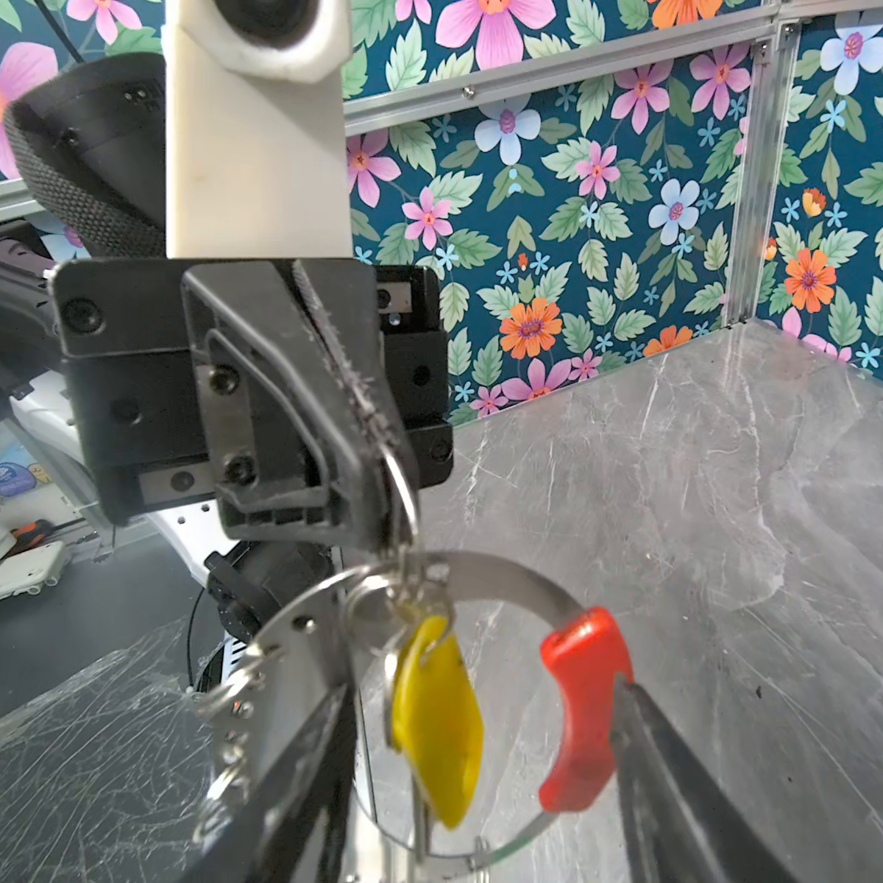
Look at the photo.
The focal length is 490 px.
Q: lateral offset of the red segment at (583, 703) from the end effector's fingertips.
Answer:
Right by 21 millimetres
